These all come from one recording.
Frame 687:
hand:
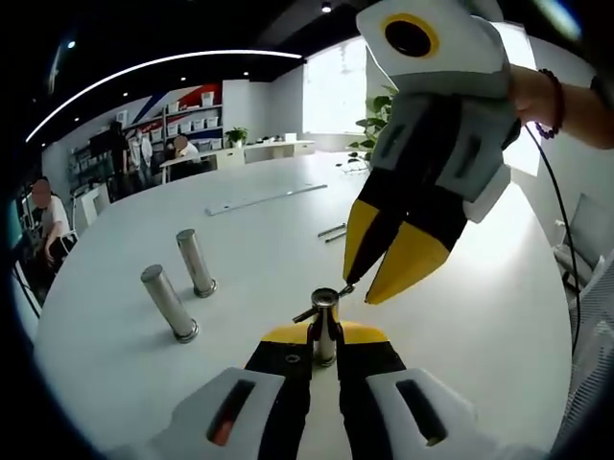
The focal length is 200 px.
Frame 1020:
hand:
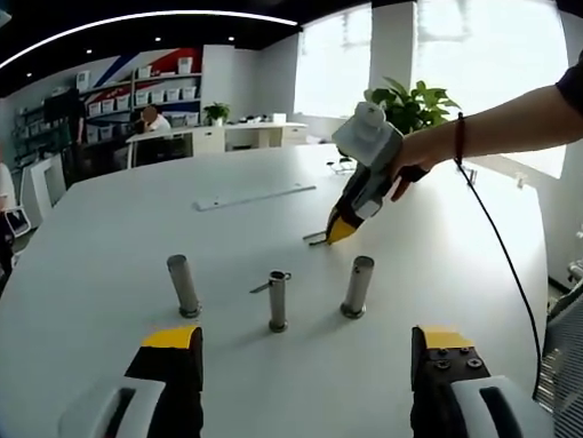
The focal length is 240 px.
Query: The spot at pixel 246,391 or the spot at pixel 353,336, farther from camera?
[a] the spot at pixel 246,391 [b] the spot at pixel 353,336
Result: b
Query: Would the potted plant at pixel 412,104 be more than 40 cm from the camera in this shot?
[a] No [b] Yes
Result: b
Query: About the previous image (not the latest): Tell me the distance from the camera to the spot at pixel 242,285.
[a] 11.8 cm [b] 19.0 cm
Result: b
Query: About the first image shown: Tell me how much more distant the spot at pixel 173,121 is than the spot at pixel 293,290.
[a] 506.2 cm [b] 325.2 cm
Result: b
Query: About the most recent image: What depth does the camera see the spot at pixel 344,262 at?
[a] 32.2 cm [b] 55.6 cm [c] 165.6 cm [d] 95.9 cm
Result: a
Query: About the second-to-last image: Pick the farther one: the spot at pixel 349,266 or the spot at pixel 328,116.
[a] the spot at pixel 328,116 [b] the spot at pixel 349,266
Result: a
